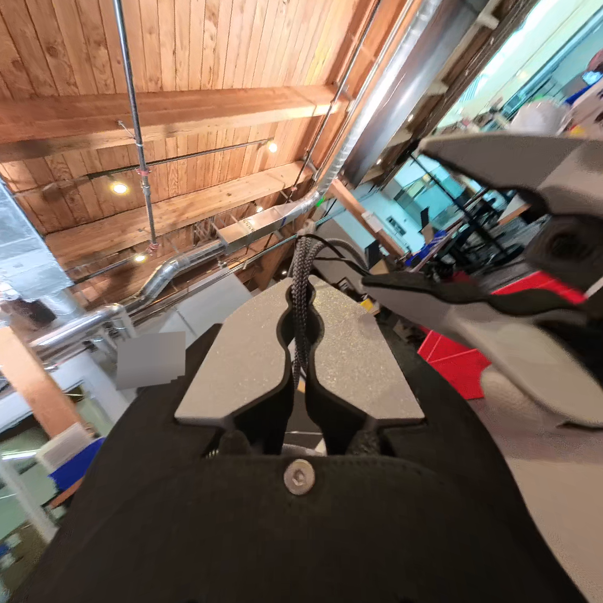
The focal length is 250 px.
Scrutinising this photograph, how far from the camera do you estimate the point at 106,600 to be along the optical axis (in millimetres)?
36

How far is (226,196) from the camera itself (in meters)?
3.678

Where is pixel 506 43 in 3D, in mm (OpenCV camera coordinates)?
(3812, -4805, 4706)

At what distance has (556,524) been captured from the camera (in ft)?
0.834

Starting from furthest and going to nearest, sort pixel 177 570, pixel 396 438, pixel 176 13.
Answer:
pixel 176 13, pixel 396 438, pixel 177 570

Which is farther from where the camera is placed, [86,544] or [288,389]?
[288,389]

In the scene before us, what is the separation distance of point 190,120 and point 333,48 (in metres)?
2.340

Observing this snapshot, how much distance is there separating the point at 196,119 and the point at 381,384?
2.943 m

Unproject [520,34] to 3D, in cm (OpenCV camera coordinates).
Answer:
(394.4, -482.1, 456.1)

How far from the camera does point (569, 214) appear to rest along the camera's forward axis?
8.1 centimetres

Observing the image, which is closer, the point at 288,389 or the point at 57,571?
the point at 57,571

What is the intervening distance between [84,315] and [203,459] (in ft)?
11.128

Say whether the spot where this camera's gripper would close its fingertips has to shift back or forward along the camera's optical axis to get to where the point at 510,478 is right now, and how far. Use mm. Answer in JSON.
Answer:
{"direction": "back", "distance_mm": 90}

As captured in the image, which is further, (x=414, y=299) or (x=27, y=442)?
(x=27, y=442)

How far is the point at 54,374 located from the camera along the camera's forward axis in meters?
3.115

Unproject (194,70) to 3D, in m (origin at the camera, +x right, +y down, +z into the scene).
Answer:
(-0.975, -2.106, 2.307)

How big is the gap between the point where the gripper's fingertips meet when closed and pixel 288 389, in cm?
7.8

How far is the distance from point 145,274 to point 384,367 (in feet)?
15.282

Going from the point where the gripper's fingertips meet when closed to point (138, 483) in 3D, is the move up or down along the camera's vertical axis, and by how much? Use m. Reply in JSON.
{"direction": "down", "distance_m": 0.047}

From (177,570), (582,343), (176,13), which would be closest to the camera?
(177,570)

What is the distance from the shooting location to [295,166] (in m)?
4.605

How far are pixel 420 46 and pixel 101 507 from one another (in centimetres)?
479.3

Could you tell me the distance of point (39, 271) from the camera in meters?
1.840

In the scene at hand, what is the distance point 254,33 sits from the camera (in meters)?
2.412

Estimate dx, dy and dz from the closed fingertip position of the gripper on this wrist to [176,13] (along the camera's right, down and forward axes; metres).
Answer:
(-0.946, -2.169, 1.770)

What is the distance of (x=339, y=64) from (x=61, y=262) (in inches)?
166.34

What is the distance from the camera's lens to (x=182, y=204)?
10.921ft
